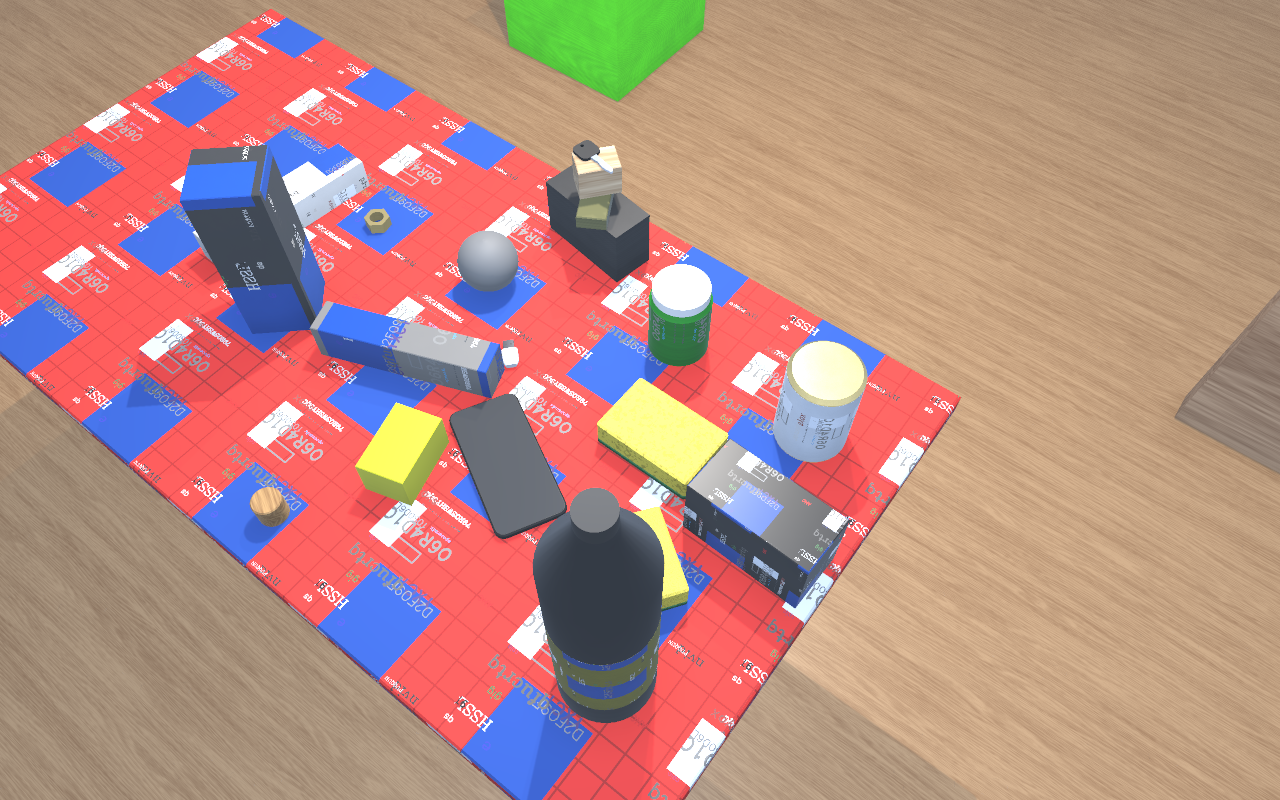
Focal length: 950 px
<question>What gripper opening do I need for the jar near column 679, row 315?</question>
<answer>6 centimetres</answer>
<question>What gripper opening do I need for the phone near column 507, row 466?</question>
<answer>7 centimetres</answer>
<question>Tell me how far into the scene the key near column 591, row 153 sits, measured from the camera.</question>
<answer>100 centimetres</answer>
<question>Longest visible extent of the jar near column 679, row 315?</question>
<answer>11 centimetres</answer>
